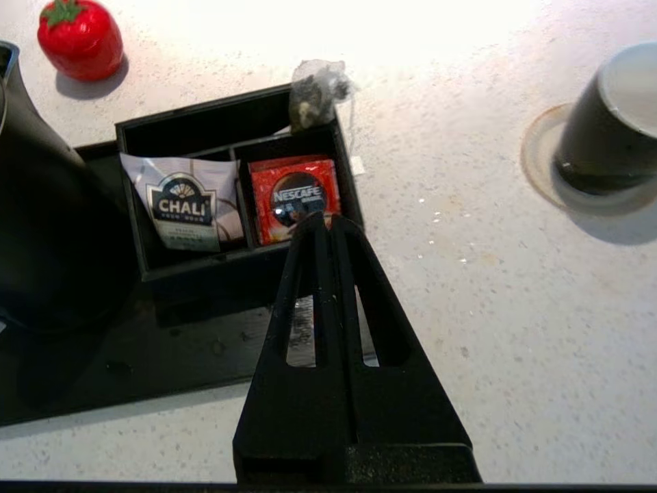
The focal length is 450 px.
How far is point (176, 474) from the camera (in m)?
0.33
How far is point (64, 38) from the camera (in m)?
0.41
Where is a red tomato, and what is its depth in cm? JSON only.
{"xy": [80, 38], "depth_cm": 41.8}
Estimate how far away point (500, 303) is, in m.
0.35
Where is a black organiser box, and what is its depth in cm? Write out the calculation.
Location: (204, 285)
Edges: (218, 100), (264, 305)
Apparent size = √((264 − 218)² + (305 − 100)²) = 210 px
Real size ≈ 16.3 cm
Depth = focal length × real size ÷ apparent size = 450 × 16.3 ÷ 210 = 34.9 cm
